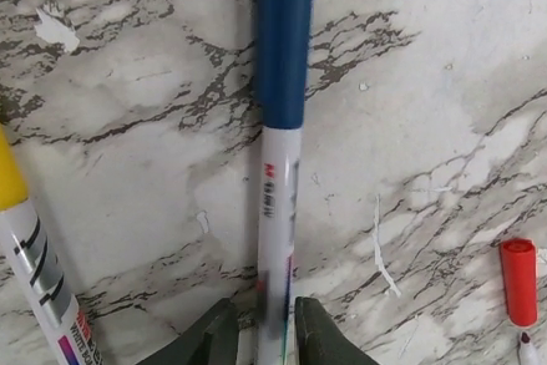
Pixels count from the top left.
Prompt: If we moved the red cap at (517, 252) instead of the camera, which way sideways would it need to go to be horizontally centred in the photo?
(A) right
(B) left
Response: B

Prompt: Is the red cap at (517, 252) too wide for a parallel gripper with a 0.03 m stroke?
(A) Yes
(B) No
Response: B

